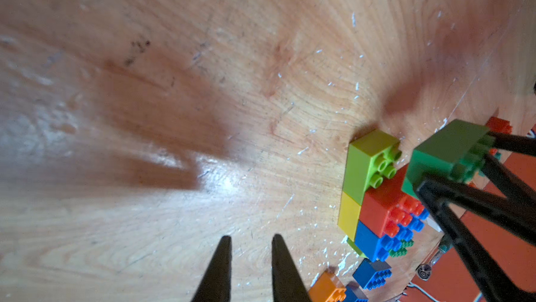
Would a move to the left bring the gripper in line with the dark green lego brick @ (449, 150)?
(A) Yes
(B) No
(B)
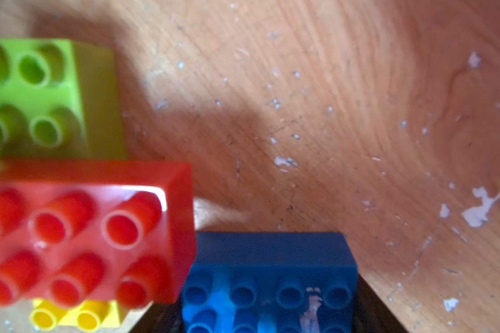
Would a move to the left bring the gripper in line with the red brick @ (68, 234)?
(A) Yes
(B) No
(A)
